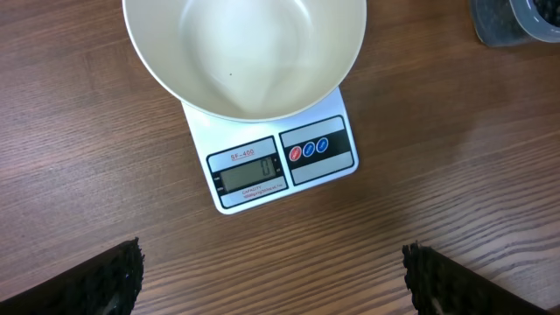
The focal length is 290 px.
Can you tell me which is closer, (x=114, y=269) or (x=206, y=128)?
(x=114, y=269)

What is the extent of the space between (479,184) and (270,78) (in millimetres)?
274

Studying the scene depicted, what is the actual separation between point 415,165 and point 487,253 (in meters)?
0.140

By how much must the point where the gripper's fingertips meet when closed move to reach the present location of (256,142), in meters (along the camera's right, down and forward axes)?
(-0.022, -0.049, 0.178)

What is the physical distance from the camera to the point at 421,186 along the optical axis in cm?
32.1

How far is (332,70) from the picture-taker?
0.729ft

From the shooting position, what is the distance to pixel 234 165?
10.72 inches

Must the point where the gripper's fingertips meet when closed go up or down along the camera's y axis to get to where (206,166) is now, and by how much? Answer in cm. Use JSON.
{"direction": "up", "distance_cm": 2.6}

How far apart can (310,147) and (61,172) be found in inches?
9.51

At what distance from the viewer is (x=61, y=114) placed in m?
0.271

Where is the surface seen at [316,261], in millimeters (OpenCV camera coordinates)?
(38, 110, 304)

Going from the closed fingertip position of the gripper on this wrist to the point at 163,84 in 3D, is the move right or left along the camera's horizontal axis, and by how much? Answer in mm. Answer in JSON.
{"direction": "left", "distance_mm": 75}

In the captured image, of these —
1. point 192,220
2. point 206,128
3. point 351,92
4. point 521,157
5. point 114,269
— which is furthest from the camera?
point 521,157

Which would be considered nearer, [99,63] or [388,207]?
[99,63]

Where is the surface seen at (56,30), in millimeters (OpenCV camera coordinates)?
(-216, -124, 271)

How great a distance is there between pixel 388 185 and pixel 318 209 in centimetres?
8.4

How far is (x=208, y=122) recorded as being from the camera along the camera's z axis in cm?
26.6

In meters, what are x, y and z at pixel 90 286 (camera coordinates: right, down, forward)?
(-0.048, 0.032, 0.071)

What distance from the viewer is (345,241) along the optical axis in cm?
30.9

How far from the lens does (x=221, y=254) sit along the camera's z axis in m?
0.291

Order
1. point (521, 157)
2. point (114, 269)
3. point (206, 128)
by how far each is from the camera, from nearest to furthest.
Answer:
point (114, 269) < point (206, 128) < point (521, 157)

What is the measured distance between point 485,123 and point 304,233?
250 millimetres

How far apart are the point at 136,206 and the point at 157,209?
0.020m

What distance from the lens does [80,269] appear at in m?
0.071

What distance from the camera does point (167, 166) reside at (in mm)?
284

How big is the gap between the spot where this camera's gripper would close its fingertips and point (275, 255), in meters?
0.214
